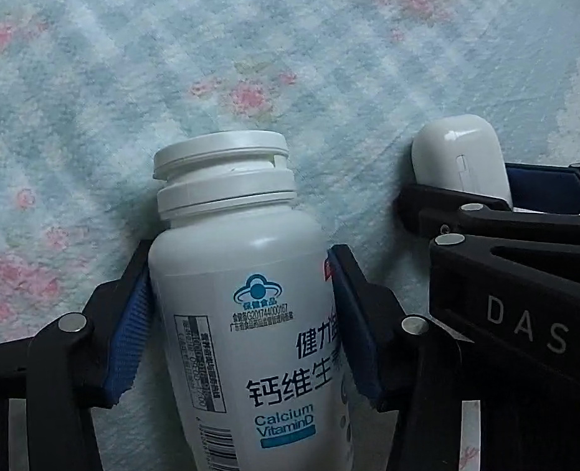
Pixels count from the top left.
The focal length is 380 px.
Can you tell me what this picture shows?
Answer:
A white calcium and vitamin D bottle lies between the black jaws of a gripper on a pale blue floral cloth, with a small white rounded object off to the right.
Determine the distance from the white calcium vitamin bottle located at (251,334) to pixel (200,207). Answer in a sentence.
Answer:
The 3D distance between the white calcium vitamin bottle located at (251,334) and pixel (200,207) comes to 3.0 cm.
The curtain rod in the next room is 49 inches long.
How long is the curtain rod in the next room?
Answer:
The curtain rod is 49 inches long.
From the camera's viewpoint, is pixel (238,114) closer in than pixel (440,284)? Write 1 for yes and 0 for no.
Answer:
0
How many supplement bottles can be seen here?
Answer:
There is one supplement bottle.
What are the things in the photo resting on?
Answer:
A pale blue cloth with pink flowers
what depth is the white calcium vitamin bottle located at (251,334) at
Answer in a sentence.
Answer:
Seen from the camera, the white calcium vitamin bottle located at (251,334) lies at a depth of 8.1 cm.
